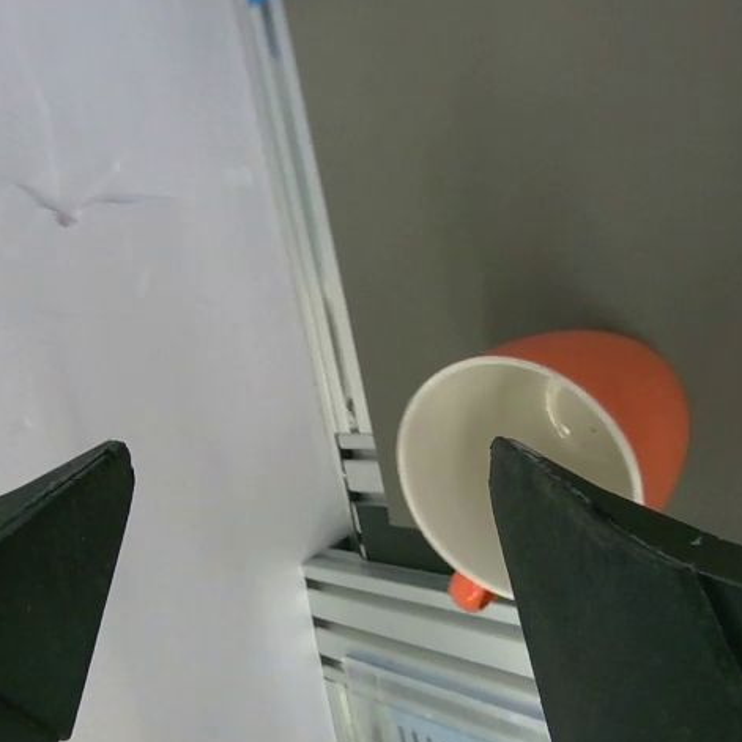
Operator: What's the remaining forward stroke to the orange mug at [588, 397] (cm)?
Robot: 2.5
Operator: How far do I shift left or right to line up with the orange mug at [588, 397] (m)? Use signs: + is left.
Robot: -0.079
